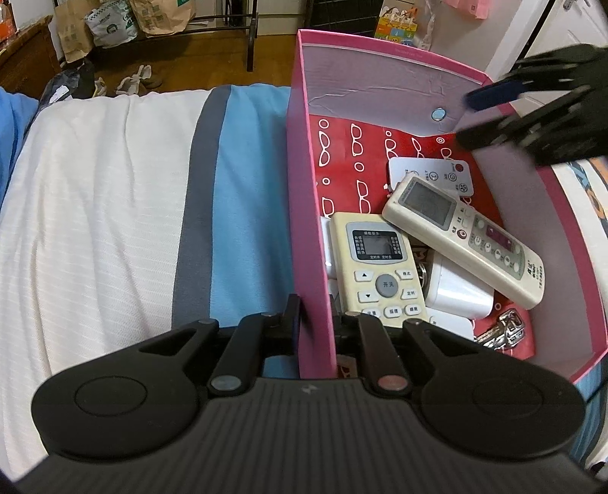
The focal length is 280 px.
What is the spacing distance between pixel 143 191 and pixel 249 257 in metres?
0.125

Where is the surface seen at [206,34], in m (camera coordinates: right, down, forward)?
(-0.574, -1.141, 1.230)

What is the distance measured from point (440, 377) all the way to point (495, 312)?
191mm

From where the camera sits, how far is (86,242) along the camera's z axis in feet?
0.652

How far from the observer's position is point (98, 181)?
0.229 meters

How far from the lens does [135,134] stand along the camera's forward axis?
267mm

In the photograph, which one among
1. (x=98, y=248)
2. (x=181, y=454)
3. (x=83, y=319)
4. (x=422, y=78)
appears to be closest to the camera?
(x=181, y=454)

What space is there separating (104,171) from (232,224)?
160mm

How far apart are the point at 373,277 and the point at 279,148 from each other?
168 millimetres

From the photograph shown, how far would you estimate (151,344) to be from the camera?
0.234 ft

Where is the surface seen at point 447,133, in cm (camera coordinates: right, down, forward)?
(17.4, -12.8, 30.6)

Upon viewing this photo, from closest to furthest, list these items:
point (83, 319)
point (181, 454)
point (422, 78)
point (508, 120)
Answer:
point (181, 454) < point (508, 120) < point (83, 319) < point (422, 78)

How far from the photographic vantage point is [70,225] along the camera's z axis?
203mm

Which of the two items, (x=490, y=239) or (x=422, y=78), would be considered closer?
(x=490, y=239)

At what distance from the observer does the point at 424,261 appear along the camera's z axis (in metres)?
0.214

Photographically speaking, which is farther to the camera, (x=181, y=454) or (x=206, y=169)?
(x=206, y=169)

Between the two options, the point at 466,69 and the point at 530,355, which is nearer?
the point at 530,355

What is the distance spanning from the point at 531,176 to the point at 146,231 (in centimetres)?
34.6

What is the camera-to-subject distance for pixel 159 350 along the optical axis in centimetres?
7.2

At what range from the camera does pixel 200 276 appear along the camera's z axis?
208 millimetres

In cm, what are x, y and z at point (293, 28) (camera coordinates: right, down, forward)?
(-8.0, -116.1, 127.4)

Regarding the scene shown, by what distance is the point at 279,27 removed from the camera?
4.111ft

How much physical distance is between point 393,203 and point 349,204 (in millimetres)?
55
